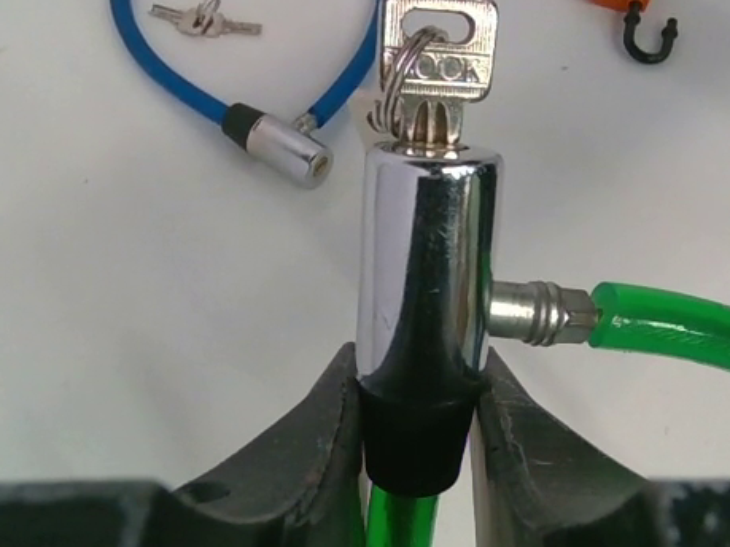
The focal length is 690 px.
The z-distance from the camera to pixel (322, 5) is 43.8 cm.
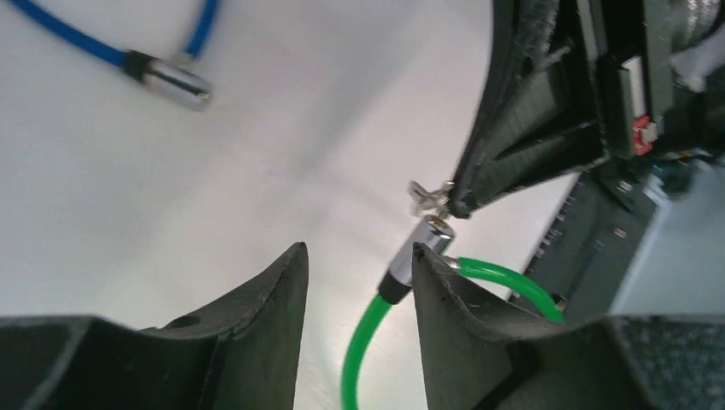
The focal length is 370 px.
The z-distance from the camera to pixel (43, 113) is 25.9 cm.
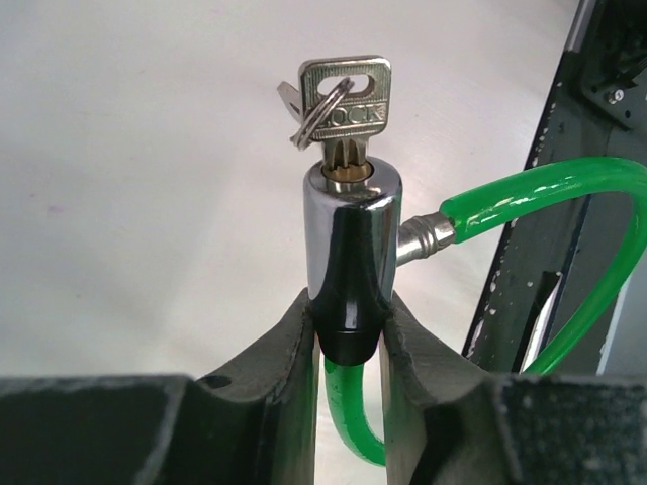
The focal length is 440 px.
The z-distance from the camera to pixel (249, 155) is 25.4 cm.
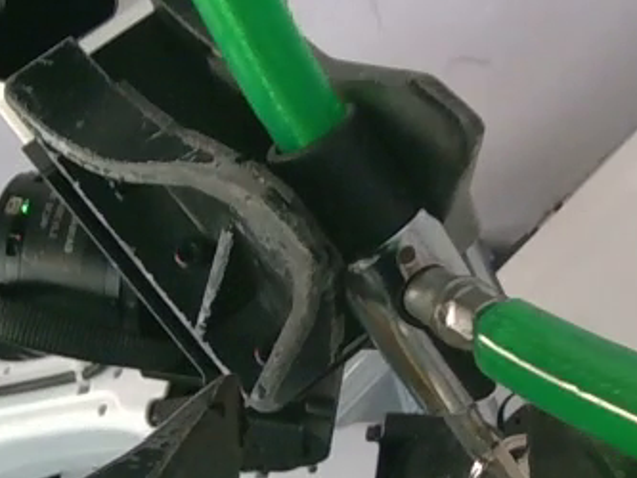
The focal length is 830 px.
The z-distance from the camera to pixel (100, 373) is 38.8 cm.
